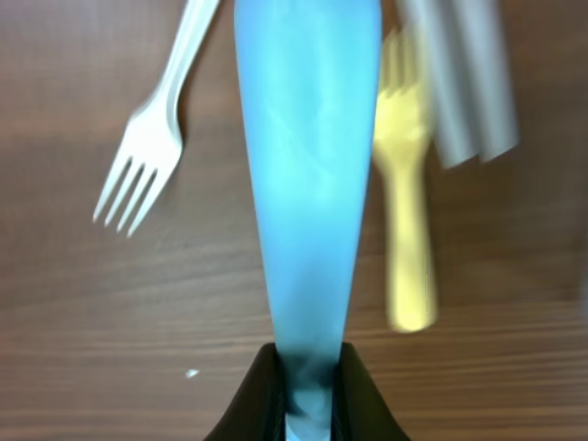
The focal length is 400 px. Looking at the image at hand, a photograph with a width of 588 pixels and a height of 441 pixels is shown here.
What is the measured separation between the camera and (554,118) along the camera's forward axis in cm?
16.9

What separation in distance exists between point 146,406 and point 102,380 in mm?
36

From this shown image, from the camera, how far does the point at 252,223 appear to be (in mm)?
208

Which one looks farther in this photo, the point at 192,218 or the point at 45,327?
the point at 45,327

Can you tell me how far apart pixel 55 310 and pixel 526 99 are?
281mm

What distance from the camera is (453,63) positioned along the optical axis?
0.162m

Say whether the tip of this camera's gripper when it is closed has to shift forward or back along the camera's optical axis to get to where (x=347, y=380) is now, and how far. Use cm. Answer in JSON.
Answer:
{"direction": "back", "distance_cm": 2.3}

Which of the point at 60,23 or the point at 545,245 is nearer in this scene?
the point at 60,23

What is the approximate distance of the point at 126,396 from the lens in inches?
11.20

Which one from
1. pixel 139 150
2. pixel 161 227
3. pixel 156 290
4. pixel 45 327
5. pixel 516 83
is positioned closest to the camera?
pixel 516 83

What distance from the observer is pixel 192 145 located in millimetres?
190

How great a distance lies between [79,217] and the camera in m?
0.214

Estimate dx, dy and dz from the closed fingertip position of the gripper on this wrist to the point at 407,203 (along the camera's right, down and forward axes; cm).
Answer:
(5.1, -4.2, 9.6)

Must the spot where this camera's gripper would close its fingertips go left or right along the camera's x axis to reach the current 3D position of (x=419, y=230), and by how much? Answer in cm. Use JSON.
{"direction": "right", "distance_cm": 6.0}

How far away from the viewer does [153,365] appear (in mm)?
267

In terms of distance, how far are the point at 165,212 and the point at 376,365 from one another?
15.9 centimetres

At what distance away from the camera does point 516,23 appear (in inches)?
6.04

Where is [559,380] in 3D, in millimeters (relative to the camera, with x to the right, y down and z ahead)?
(172, 104, 248)

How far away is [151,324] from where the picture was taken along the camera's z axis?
9.77 inches

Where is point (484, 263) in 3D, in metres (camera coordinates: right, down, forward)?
(0.103, 0.023, 0.209)

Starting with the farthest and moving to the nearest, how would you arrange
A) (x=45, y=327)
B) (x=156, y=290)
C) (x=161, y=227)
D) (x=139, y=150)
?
(x=45, y=327)
(x=156, y=290)
(x=161, y=227)
(x=139, y=150)

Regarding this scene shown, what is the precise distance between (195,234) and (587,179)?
0.197 meters

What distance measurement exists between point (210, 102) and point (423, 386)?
0.718 ft

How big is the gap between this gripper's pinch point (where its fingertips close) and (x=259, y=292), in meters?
0.137

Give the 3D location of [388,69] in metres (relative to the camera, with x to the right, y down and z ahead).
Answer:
(0.040, -0.063, 0.163)

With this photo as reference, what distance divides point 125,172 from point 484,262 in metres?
0.191

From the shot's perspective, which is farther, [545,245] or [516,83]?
[545,245]
